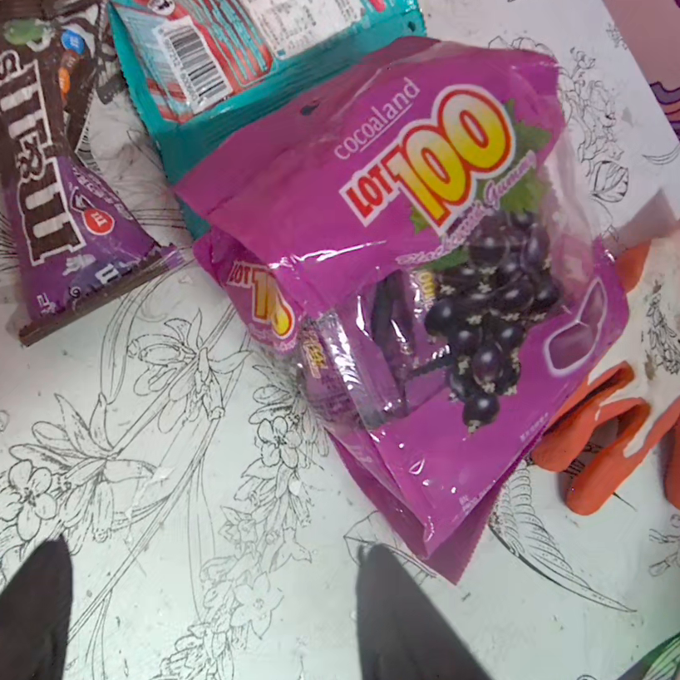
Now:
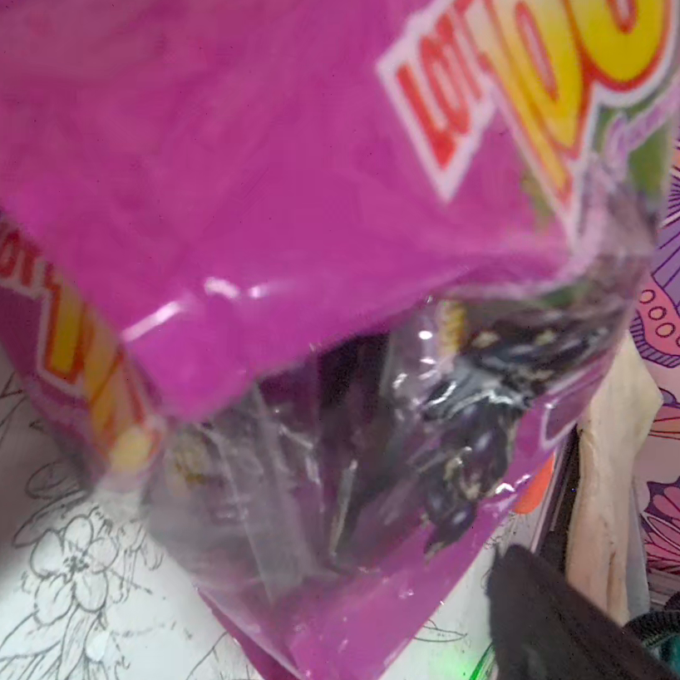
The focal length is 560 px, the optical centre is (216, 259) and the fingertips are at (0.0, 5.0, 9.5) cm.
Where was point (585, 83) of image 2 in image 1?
[466, 172]
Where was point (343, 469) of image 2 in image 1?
[391, 355]
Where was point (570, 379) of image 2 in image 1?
[545, 320]
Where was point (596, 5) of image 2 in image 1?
[465, 140]
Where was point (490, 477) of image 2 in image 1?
[505, 382]
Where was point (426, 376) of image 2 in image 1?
[420, 310]
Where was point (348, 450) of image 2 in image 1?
[392, 345]
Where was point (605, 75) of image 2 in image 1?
[476, 166]
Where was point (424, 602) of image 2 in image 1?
[483, 465]
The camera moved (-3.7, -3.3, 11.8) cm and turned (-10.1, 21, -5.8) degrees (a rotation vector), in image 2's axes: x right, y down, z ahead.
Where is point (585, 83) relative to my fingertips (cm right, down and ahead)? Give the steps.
Same point in image 1: (466, 172)
Lens distortion: small
Corrected for the turn = (466, 172) rotated by (10.1, -21, 5.8) degrees = (262, 94)
Disparity in x = 262 - 585 = -323 px
Pixels from centre = 262 - 216 = 46 px
Depth = (focal length * move right - pixels from centre * move ahead) / disparity = (560 * (-3.7) - 46 * 11.8) / (-323) = (-2072 - 542.8) / (-323) = -2614.8 / (-323) = 8.1 cm
Right of the camera ≈ 5.4 cm
Down from the camera ≈ -2.4 cm
Offset = (right, down, depth) - fingertips = (5.4, -2.4, 8.1) - (0.0, 5.0, 9.5) = (5.4, -7.4, -1.4) cm
If I closed now, would that point be between the fingertips? no
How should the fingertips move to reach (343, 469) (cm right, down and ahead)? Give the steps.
Same point in image 1: (391, 355)
Lens distortion: small
Corrected for the turn = (391, 355) rotated by (10.1, -21, 5.8) degrees = (174, 259)
Disparity in y = 259 - 469 = -210 px
Pixels from centre = 259 - 259 = 0 px
Depth = (focal length * move down - pixels from centre * move ahead) / disparity = (560 * (-3.3) - 0 * 11.8) / (-210) = (-1848 - 0) / (-210) = -1848 / (-210) = 8.8 cm
Right of the camera ≈ 2.0 cm
Down from the camera ≈ 3.1 cm
Offset = (right, down, depth) - fingertips = (2.0, 3.1, 8.8) - (0.0, 5.0, 9.5) = (2.0, -1.9, -0.7) cm
If I closed now, would that point be between the fingertips? no
